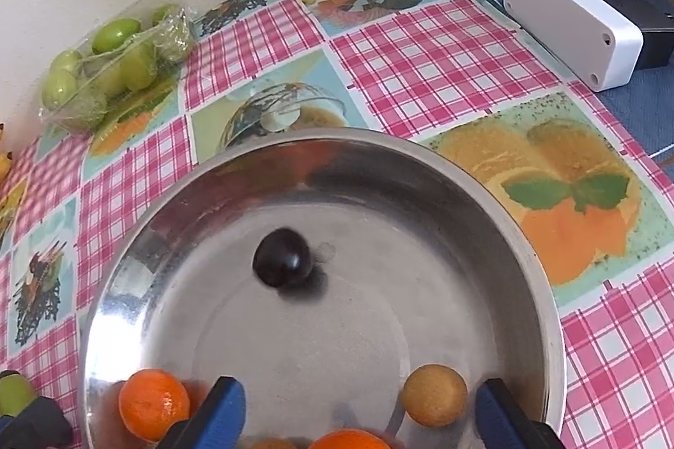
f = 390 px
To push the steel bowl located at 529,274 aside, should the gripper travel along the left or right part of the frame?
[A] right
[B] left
A

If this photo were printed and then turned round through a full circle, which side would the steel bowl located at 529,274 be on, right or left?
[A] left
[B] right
B

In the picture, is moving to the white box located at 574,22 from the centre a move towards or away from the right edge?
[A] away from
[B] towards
B

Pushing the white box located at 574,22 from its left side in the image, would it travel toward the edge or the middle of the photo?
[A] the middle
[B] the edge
B

